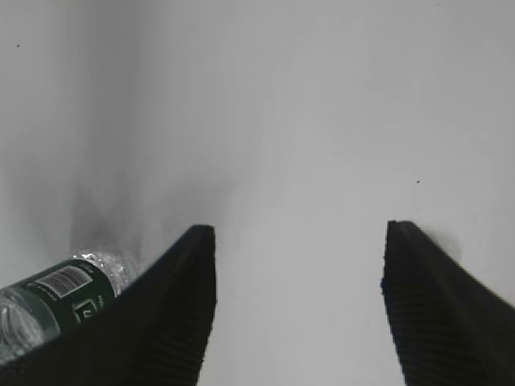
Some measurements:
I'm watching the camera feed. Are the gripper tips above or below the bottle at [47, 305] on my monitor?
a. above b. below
a. above
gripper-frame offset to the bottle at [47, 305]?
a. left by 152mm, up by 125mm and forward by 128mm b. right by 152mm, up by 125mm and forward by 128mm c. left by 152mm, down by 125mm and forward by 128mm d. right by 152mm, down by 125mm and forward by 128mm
c. left by 152mm, down by 125mm and forward by 128mm
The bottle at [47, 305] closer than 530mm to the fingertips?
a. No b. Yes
b. Yes
